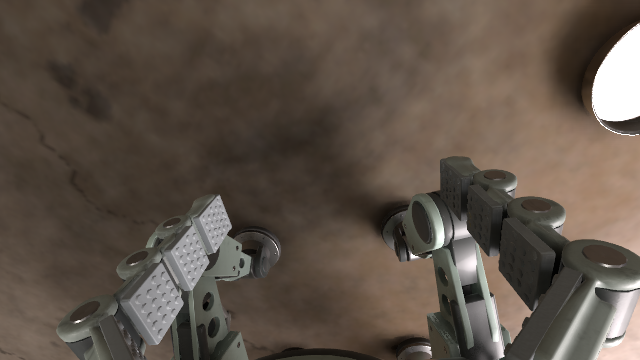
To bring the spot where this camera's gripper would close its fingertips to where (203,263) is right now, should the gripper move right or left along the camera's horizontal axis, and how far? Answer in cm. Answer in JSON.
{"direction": "left", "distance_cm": 5.8}

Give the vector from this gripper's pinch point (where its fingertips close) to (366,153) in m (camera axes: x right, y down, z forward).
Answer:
(0.069, -0.050, 0.289)

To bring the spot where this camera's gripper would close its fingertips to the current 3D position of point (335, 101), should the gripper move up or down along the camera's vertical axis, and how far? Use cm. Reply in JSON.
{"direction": "up", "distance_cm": 12.3}

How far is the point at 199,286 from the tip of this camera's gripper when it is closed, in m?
0.27

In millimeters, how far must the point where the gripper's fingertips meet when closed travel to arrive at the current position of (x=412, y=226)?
220

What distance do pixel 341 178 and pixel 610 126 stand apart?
371 millimetres

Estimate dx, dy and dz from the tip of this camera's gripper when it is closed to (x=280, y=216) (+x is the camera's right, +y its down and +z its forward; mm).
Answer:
(-75, 57, 347)

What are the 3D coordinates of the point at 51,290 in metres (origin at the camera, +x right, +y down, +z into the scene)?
(-0.586, 0.241, 0.605)

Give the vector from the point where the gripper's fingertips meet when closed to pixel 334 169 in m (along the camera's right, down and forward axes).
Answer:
(0.019, -0.025, 0.303)

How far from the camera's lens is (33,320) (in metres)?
0.65

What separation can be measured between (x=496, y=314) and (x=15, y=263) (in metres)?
0.87

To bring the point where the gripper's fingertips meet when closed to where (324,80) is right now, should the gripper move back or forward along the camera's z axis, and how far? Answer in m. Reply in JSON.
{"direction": "forward", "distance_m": 0.246}

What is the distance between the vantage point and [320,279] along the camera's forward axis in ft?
1.82

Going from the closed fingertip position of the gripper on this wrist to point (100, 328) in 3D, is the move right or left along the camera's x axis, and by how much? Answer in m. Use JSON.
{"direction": "left", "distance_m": 0.069}

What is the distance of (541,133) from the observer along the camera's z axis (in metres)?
0.41

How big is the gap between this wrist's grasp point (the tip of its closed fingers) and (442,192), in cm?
5.9

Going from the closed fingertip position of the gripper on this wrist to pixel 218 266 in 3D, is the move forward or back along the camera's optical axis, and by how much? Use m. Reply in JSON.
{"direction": "forward", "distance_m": 0.200}

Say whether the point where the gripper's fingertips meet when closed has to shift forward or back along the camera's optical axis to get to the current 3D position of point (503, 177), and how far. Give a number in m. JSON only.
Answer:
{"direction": "back", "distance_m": 0.042}

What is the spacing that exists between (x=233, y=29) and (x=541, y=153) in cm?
48.7

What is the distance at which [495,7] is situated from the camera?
0.35 meters
